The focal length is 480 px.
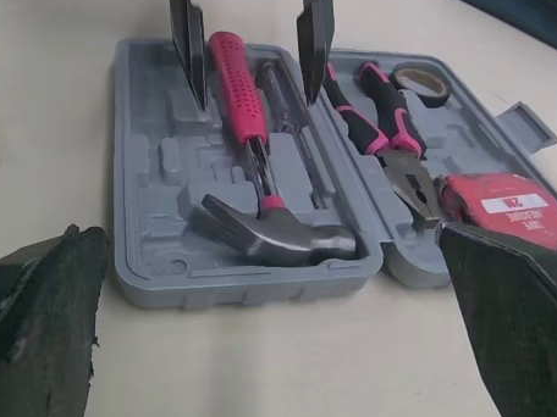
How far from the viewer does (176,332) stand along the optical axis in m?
0.187

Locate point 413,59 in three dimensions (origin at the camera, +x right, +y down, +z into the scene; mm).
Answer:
(103, -115, 371)

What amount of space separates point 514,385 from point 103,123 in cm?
24.3

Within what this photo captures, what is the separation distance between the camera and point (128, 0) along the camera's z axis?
0.375 meters

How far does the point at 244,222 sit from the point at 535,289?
152 mm

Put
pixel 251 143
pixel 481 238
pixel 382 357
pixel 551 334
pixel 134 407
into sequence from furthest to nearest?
pixel 251 143 > pixel 382 357 > pixel 134 407 > pixel 481 238 > pixel 551 334

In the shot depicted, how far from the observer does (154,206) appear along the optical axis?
217 mm

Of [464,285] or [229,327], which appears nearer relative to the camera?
[464,285]

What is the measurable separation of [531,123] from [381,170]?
0.414ft

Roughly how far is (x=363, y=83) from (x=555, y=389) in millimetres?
297

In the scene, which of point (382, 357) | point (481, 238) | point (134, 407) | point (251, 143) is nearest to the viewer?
point (481, 238)

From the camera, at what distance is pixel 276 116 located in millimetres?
289

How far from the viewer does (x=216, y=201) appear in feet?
0.715

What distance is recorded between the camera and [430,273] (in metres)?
0.221

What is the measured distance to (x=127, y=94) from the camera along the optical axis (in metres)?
0.263

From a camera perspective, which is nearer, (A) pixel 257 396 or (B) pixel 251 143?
(A) pixel 257 396

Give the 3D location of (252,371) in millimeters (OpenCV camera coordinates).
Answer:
(-10, 62, 184)

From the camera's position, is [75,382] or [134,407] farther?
[134,407]

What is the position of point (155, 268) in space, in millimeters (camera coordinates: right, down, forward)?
(-50, 25, 192)

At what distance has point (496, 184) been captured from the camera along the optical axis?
266mm

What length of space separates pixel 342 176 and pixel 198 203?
77mm

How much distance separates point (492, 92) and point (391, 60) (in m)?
0.098

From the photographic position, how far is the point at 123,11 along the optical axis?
0.361 m
